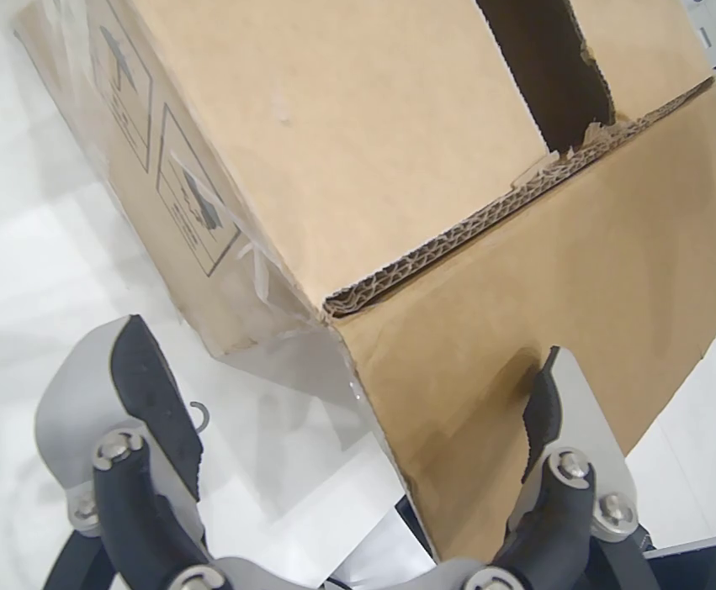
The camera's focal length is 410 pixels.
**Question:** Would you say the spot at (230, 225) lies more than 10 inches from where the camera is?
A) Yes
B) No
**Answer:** B

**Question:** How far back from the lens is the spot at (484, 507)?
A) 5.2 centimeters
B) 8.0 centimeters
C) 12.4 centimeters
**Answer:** C

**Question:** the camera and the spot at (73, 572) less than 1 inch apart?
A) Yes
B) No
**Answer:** B

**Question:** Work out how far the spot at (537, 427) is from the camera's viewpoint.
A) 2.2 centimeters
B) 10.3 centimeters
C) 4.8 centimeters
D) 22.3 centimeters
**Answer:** B

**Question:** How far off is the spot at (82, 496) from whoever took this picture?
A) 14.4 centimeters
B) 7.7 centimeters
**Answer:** B

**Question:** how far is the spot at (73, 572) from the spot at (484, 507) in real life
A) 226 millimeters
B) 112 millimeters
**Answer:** B

